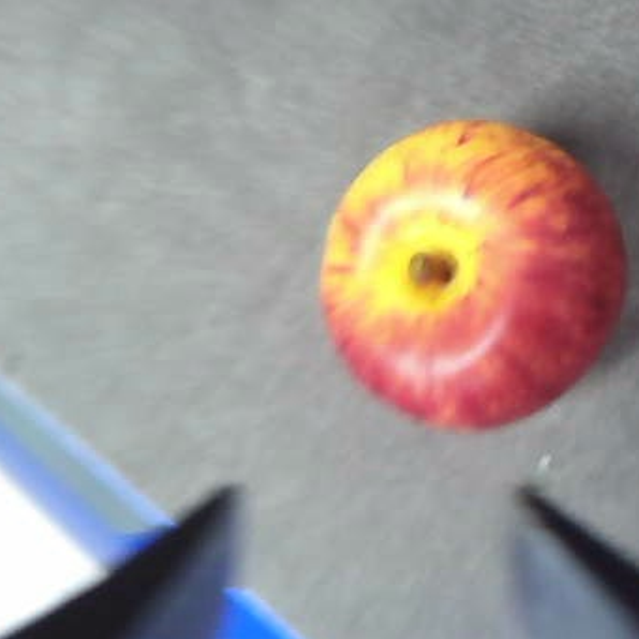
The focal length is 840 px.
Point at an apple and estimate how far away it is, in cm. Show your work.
Pixel: (475, 268)
Endpoints: (396, 403), (548, 143)
Apparent size = √((548 − 396)² + (403 − 143)²) = 301 px
Real size ≈ 7.0 cm
Distance = focal length × real size / apparent size = 840 × 7.0 / 301 = 19.5 cm
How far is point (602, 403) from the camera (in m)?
0.242
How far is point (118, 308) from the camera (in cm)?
29.7
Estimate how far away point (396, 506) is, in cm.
26.2
